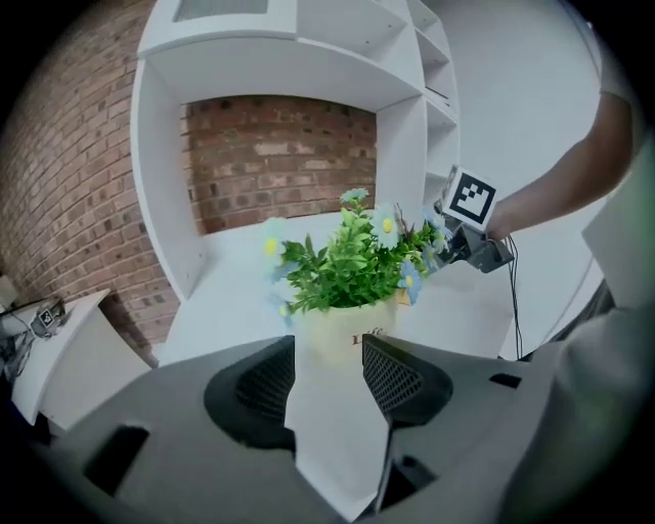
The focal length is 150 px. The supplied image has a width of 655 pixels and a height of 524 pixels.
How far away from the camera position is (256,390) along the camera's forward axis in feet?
0.170

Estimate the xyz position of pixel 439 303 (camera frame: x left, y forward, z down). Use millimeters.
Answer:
(-212, 253, 81)

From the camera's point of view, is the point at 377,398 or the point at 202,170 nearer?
the point at 377,398

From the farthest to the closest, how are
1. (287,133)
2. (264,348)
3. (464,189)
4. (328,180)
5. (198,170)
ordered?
(328,180) > (287,133) > (198,170) > (464,189) > (264,348)

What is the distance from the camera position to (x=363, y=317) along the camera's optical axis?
15.2 centimetres

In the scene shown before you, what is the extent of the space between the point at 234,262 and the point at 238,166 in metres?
0.334

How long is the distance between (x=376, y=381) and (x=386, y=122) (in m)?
0.747

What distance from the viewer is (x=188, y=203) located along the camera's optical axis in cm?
34.8

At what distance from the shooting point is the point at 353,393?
14.0 cm

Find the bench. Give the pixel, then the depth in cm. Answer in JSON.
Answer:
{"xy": [461, 308], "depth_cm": 23.4}

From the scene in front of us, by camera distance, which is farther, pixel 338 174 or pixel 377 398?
pixel 338 174

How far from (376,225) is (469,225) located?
0.524 feet

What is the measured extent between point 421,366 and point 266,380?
0.229ft

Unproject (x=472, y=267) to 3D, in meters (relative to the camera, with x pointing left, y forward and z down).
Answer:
(-0.426, 0.360, 0.020)

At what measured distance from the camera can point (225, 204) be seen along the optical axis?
1.551 feet

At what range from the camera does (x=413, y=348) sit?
2.65 inches

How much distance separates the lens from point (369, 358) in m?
0.086

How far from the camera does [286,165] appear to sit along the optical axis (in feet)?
1.675

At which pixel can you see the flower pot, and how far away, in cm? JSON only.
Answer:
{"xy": [347, 331], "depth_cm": 15.8}
